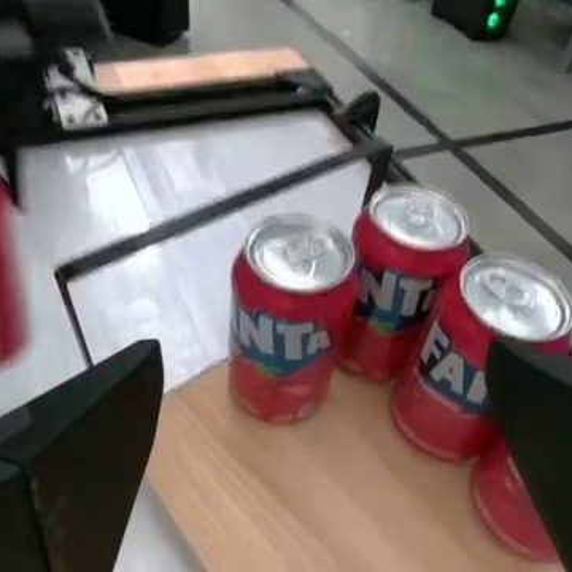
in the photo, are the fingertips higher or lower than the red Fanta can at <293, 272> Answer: Lower
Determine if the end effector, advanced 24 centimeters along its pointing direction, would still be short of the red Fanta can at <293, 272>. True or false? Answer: False
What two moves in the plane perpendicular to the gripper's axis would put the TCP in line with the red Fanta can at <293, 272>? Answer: Left 0.1 centimeters, down 2.4 centimeters
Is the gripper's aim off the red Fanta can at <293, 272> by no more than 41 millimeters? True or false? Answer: True
